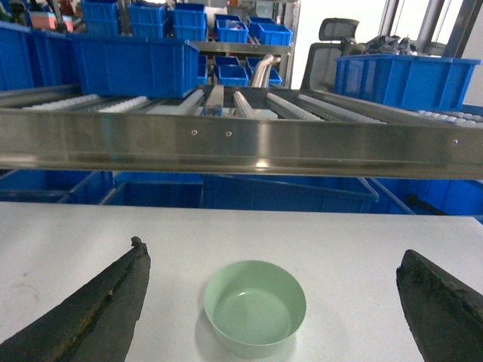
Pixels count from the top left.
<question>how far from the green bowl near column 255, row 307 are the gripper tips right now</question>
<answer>32.4cm</answer>
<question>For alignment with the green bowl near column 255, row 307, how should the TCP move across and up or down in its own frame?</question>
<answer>0.3cm left / 26.4cm down</answer>
